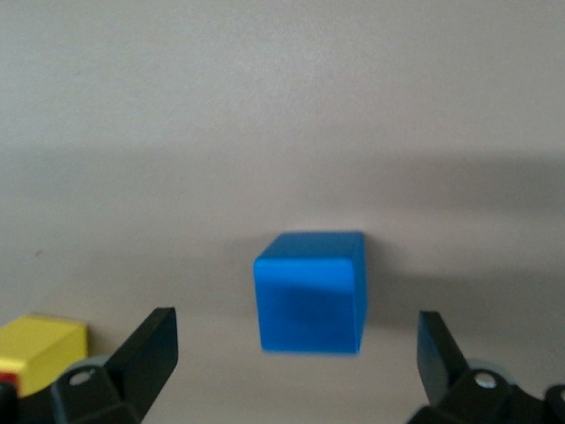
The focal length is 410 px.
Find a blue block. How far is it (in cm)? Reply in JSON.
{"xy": [309, 275], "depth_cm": 19.5}
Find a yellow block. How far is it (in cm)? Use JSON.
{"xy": [33, 349], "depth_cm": 24.9}
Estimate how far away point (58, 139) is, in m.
0.263
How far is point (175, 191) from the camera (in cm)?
25.5
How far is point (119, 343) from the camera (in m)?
0.276
